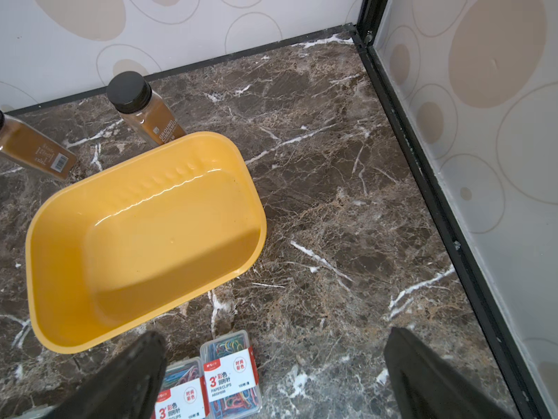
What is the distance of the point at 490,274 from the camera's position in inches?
12.30

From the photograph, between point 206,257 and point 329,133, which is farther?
point 329,133

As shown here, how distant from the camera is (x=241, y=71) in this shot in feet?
1.250

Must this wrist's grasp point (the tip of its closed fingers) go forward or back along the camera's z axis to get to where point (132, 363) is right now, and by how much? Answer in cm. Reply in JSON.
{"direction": "back", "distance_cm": 1.9}

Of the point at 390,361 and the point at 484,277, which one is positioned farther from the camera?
the point at 484,277

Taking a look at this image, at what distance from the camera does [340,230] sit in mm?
297

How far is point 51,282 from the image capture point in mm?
247

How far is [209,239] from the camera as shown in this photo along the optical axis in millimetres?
297

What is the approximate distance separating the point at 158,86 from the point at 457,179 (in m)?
0.475

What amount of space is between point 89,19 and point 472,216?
598 mm

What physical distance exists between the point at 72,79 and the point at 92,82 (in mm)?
29

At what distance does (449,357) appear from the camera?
0.825 feet

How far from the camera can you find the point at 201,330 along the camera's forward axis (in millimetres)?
273

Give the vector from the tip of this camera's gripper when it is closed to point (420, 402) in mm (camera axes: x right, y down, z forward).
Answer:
(49, 11, -15)

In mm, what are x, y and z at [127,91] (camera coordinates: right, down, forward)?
(-161, -117, 244)

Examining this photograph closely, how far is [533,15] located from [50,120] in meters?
0.620

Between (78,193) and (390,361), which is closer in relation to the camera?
(390,361)

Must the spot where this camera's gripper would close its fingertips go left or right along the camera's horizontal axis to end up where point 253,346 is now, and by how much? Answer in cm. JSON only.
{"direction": "left", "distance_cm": 2.9}

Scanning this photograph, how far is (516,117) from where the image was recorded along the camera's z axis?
24.2 cm

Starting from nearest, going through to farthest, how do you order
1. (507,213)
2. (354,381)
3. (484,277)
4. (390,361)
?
(390,361) < (354,381) < (507,213) < (484,277)

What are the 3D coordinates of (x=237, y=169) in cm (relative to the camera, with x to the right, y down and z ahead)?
(-5.2, -4.7, 29.6)

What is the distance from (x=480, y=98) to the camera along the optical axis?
0.898ft

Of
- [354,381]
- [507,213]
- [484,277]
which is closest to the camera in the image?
[354,381]

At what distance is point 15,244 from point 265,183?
1.144 feet

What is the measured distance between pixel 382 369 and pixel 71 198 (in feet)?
1.278

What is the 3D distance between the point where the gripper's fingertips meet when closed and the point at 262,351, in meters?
0.196

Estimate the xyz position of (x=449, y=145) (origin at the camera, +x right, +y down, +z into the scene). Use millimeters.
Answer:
(239, -84, 331)
